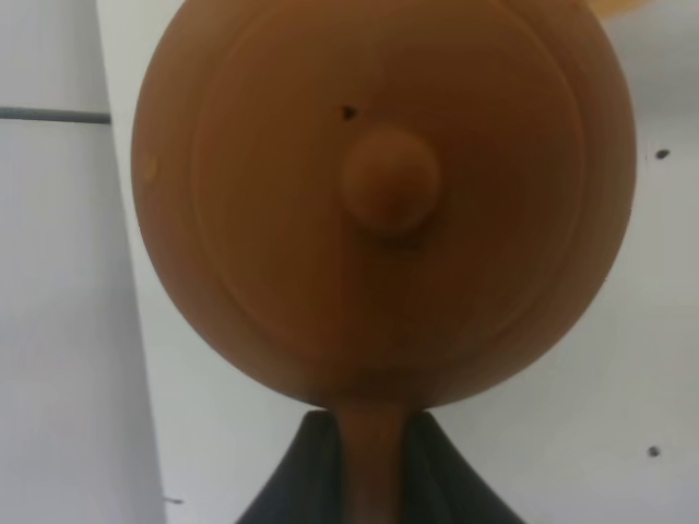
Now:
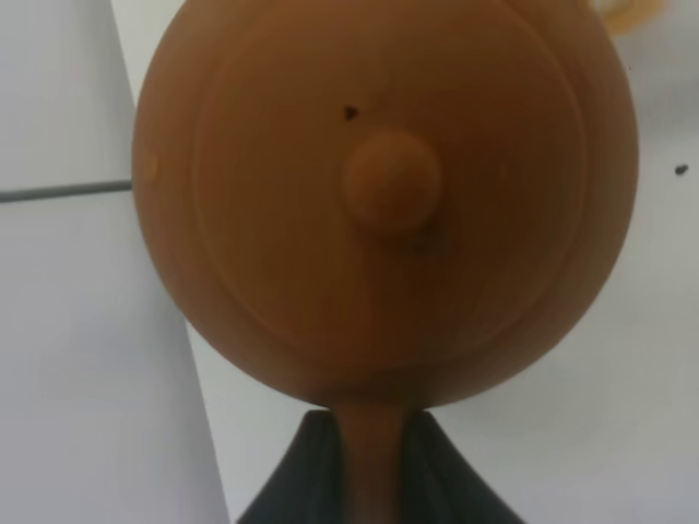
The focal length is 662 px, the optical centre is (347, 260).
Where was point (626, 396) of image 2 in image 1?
[571, 376]
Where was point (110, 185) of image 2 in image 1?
[55, 113]
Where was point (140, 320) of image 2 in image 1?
[74, 260]
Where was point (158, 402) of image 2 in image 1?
[86, 348]
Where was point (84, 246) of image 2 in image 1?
[20, 174]
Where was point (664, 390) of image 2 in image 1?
[610, 372]
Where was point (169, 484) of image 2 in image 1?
[90, 434]
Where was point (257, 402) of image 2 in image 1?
[195, 354]
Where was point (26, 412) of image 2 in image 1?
out of view
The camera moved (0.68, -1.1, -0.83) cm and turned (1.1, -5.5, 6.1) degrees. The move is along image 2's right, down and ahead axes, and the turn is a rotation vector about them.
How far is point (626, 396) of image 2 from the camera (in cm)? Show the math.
Match in image 1: (571, 376)
Lens distortion: small
Without the rotation = (571, 376) rotated by (-1.1, 5.5, -6.1) degrees = (658, 365)
Shift in x = 658 - 626 = 32 px
Pixels from centre = 658 - 347 = 311 px
Depth = (focal length · move right - pixels from centre · move ahead) / shift = (662 · 0.68 - 311 · (-0.83)) / 32 = (450.16 - (-258.13)) / 32 = 708.29 / 32 = 22.1 cm
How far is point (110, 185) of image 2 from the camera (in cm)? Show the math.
Match in image 1: (55, 113)
Lens distortion: small
Without the rotation = (55, 113) rotated by (-1.1, 5.5, -6.1) degrees = (116, 159)
Shift in y = 159 - 185 = -26 px
Pixels from centre = 159 - 260 = -101 px
Depth = (focal length · move down - pixels from centre · move ahead) / shift = (662 · (-1.1) - (-101) · (-0.83)) / (-26) = (-728.2 - 83.83) / (-26) = -812.03 / (-26) = 31.2 cm
